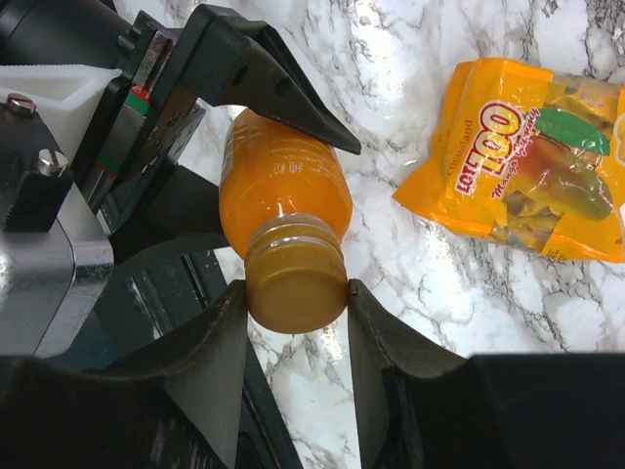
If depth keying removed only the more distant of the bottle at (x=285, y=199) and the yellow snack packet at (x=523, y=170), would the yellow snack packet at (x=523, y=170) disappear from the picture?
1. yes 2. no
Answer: 1
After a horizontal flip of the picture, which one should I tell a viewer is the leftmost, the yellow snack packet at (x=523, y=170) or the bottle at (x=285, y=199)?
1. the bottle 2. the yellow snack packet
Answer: 2
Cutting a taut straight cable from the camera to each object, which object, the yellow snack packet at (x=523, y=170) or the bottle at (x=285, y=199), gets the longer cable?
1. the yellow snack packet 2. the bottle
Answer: 1
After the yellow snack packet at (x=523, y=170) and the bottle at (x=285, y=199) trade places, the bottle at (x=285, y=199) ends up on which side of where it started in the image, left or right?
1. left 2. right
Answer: 2
